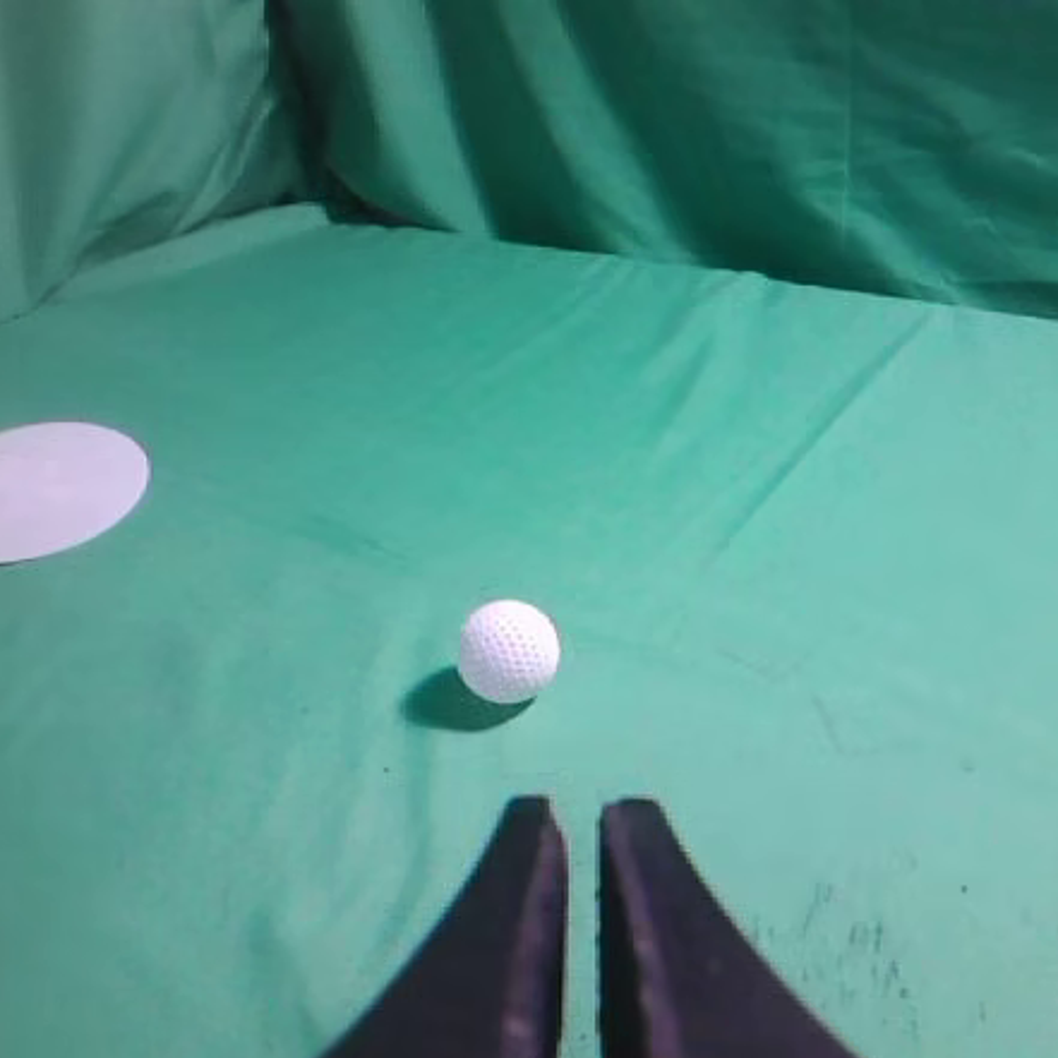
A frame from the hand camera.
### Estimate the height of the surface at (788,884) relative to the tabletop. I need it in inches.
It's 0.0 inches up.

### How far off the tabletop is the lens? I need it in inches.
The camera is at 12.4 inches.

